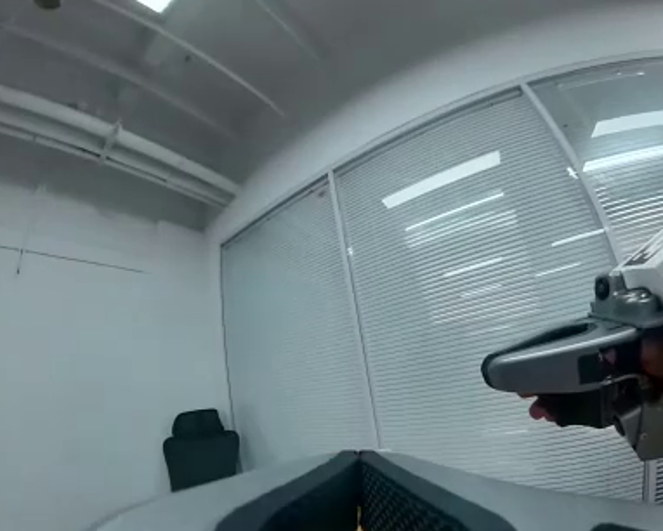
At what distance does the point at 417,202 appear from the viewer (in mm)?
1263

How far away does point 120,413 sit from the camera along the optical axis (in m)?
1.310

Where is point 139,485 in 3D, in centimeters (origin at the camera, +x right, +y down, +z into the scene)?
(-133.7, 135.8, 115.0)

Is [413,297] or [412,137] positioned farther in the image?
[412,137]

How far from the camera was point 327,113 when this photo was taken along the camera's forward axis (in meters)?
1.879

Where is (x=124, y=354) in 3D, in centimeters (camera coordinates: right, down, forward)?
(-145.4, 54.4, 150.6)

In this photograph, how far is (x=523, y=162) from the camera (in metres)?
1.010

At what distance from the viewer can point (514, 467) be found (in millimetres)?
682

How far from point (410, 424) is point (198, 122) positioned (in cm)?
321.2

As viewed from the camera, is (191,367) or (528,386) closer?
(528,386)

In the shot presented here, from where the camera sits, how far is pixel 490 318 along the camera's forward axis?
93.0 centimetres

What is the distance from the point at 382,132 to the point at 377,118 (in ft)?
0.466

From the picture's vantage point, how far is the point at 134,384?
4.822 feet

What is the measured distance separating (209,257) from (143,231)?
1.975 ft

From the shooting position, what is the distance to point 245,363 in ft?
5.575

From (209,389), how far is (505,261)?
2179 millimetres

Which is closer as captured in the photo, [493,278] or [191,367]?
[493,278]

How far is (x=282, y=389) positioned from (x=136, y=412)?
42.06 inches

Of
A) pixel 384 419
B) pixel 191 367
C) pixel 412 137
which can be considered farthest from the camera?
pixel 191 367

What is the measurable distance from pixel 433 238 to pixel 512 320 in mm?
504

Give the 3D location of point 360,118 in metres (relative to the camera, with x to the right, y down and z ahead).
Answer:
(0.171, -0.967, 1.666)

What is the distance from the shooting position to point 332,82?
1972 mm

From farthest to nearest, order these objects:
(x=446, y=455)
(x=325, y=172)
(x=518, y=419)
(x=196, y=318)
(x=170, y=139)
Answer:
(x=170, y=139), (x=196, y=318), (x=325, y=172), (x=446, y=455), (x=518, y=419)
